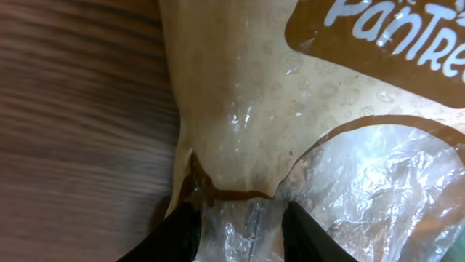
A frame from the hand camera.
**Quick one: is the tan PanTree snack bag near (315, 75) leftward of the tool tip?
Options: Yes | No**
No

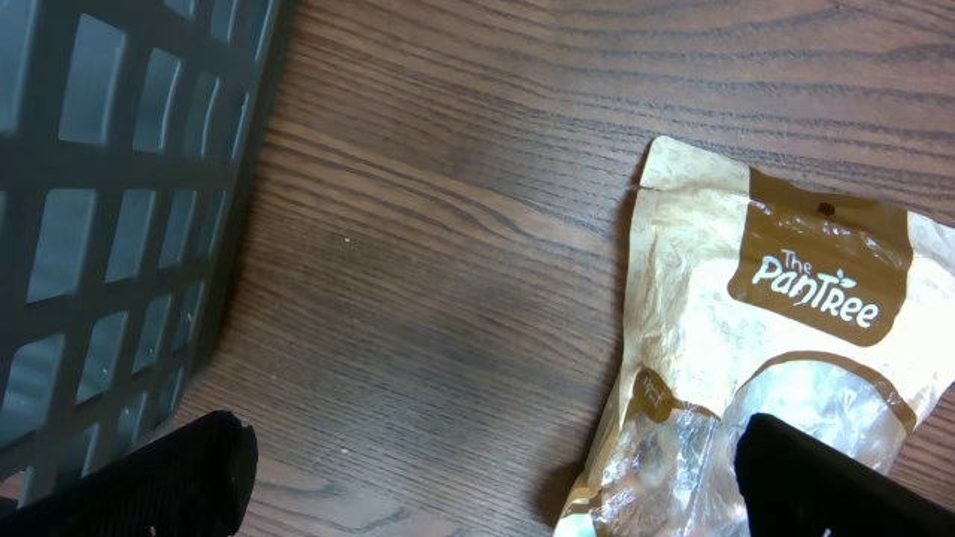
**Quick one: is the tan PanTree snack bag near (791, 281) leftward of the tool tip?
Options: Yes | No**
No

